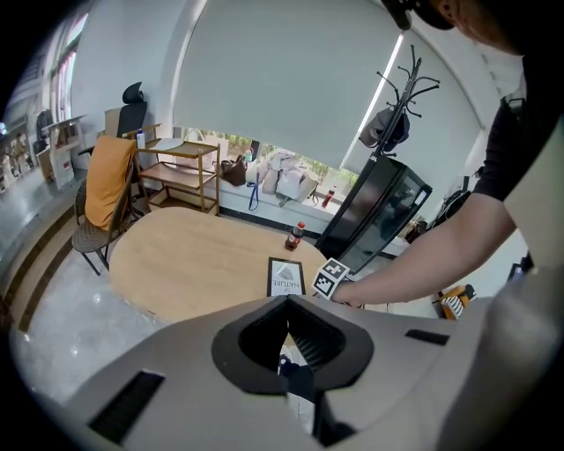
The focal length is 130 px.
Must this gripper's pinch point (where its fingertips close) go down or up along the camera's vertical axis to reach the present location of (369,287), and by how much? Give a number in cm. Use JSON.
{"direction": "down", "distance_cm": 9.1}

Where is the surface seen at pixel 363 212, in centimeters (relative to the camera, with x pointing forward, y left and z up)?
(86.0, -56.1, 9.8)

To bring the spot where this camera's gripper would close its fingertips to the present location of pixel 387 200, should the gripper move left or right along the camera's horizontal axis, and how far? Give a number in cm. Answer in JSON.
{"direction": "right", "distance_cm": 65.1}

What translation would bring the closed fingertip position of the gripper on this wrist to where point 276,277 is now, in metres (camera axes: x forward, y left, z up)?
(0.400, 0.039, -0.148)

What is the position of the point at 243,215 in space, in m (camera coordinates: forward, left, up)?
(1.323, 0.413, 0.115)

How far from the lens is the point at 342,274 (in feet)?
1.07

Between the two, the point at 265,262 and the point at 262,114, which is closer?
the point at 265,262

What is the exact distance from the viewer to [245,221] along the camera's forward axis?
136.2 cm

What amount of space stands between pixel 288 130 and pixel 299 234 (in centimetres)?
95.4

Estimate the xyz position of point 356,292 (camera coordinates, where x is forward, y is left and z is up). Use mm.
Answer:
(292, -182, -168)

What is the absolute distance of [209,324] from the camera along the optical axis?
62mm

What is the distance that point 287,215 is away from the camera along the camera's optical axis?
1.31 meters

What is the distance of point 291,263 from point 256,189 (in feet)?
2.60

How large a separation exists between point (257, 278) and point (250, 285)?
40 millimetres

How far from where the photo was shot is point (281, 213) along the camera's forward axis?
129.5 centimetres

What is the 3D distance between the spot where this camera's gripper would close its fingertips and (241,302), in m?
0.38

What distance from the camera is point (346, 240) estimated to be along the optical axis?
101.6 cm

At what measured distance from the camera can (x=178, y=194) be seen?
1154 mm

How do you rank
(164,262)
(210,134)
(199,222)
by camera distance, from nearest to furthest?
(164,262), (199,222), (210,134)

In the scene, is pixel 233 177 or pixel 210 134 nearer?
pixel 233 177

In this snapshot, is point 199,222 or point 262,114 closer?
point 199,222

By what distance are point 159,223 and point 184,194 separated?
0.84m

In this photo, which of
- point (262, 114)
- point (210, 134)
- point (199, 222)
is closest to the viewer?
point (199, 222)

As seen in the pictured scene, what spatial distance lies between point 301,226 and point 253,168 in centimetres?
81.5

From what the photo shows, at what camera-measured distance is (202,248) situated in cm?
49.5

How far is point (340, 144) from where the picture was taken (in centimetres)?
103.6

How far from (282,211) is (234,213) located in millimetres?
490
